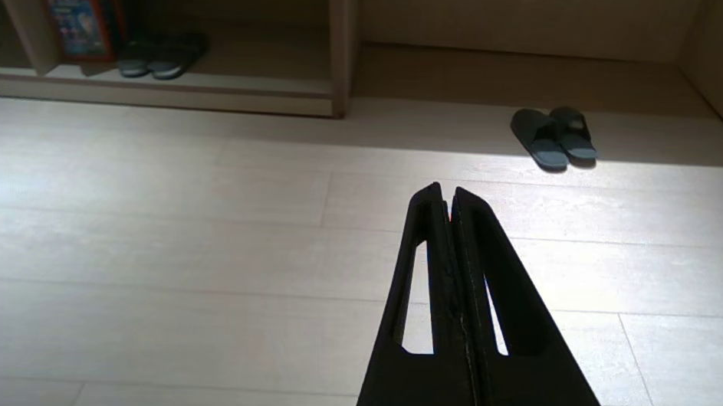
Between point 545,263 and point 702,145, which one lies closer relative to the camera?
point 545,263

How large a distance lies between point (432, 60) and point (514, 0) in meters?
0.342

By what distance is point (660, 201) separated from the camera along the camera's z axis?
1156 millimetres

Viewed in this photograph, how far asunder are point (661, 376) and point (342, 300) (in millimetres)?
587

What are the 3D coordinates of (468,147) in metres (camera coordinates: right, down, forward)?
(0.293, -0.152, 1.330)

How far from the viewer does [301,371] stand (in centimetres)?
82.8

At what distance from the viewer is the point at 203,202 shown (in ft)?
3.802

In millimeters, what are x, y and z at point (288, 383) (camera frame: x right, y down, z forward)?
(-118, 295, 811)

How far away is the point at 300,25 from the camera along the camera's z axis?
1.733 m

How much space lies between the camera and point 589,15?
65.64 inches

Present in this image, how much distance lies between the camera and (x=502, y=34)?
1745 millimetres

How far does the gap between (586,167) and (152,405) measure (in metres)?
1.110

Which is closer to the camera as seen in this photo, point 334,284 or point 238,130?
point 334,284

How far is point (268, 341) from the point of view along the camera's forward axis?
34.46 inches

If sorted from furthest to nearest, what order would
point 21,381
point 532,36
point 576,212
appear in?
1. point 532,36
2. point 576,212
3. point 21,381

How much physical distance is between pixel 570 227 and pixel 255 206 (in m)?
0.716

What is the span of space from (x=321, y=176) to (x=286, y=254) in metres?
0.266

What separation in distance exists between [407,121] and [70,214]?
85.6 cm

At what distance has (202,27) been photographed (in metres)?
1.696

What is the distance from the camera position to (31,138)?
134.0 cm

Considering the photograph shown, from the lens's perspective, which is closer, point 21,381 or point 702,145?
point 21,381

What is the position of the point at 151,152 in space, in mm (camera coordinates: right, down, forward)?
(-524, -128, 1300)

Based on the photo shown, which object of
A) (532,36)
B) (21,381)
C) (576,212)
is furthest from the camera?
(532,36)
